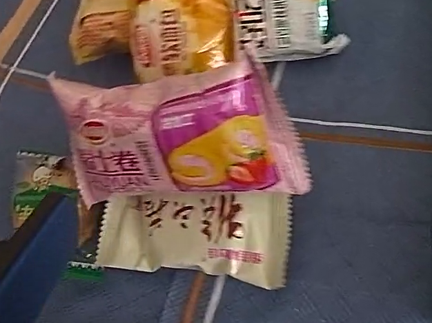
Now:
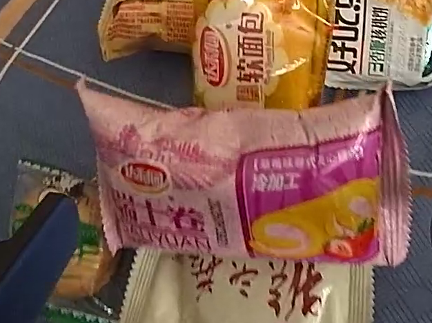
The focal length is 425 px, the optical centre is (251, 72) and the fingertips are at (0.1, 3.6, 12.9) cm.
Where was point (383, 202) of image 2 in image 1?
[272, 137]
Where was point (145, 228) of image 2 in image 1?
[102, 175]
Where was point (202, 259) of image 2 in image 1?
[153, 203]
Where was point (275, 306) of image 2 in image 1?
[207, 233]
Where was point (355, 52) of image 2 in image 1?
[264, 31]
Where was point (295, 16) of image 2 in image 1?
[202, 7]
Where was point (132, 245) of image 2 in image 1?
[100, 196]
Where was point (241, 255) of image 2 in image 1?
[172, 188]
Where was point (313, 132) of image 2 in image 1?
[203, 84]
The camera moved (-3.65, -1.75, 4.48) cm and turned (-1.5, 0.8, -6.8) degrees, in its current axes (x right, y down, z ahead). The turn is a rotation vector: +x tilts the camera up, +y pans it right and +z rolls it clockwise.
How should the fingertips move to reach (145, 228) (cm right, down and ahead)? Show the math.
Same point in image 1: (102, 175)
Lens distortion: large, but it has little effect on this depth
Corrected for the turn = (102, 175) rotated by (1.5, -0.8, 6.8) degrees = (86, 145)
Disparity in y = 145 - 228 = -83 px
Pixels from centre = 145 - 72 = 73 px
Depth = (focal length * move down - pixels from centre * move ahead) / disparity = (425 * (-1.75) - 73 * 4.48) / (-83) = (-743.75 - 327.04) / (-83) = -1070.79 / (-83) = 12.9 cm
Right of the camera ≈ -3.5 cm
Down from the camera ≈ 5.1 cm
From the fingertips = (right, down, depth) - fingertips = (-3.5, 5.1, 12.9) - (0.1, 3.6, 12.9) = (-3.6, 1.5, 0.0) cm
Between the fingers? maybe
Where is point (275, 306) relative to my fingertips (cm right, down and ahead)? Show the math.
Same point in image 1: (207, 233)
Lens distortion: large, but it has little effect on this depth
Corrected for the turn = (207, 233) rotated by (1.5, -0.8, 6.8) degrees = (183, 214)
Disparity in x = 183 - 275 = -92 px
Pixels from centre = 183 - 251 = -68 px
Depth = (focal length * move right - pixels from centre * move ahead) / disparity = (425 * (-3.65) - (-68) * 4.48) / (-92) = (-1551.25 - (-304.64)) / (-92) = -1246.61 / (-92) = 13.6 cm
Right of the camera ≈ 0.9 cm
Down from the camera ≈ 8.5 cm
From the fingertips = (right, down, depth) - fingertips = (0.9, 8.5, 13.6) - (0.1, 3.6, 12.9) = (0.8, 4.9, 0.7) cm
Between the fingers? no
